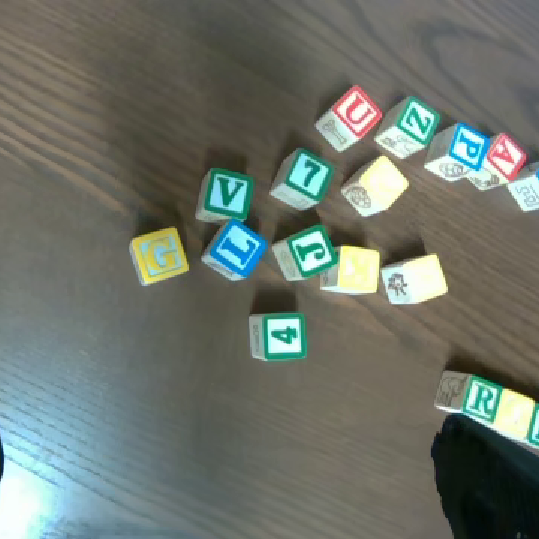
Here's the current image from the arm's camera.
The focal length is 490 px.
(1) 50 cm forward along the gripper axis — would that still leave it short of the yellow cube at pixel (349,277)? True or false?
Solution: False
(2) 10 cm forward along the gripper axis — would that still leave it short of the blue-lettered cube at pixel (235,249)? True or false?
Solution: True
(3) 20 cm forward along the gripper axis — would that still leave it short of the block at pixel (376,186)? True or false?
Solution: True
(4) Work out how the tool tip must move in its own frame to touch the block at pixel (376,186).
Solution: The TCP reaches the block at pixel (376,186) after a tool-frame translation of 11.6 cm to the right, 2.7 cm down and 26.9 cm forward.
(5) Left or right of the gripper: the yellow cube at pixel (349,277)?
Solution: Relative to my fingers, the yellow cube at pixel (349,277) is on my right.
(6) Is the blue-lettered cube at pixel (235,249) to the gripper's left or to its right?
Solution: The blue-lettered cube at pixel (235,249) is positioned to the gripper's right.
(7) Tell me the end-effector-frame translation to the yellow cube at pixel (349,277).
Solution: In the end effector's own frame, reaching the yellow cube at pixel (349,277) takes a move of 9.4 cm to the right, 8.2 cm down and 23.1 cm forward.
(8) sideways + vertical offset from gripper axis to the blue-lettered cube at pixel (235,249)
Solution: Aligning the claw with the blue-lettered cube at pixel (235,249) in the end effector's frame takes 1.4 cm to the right and 5.7 cm down.
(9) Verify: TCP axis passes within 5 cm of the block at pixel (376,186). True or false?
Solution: False
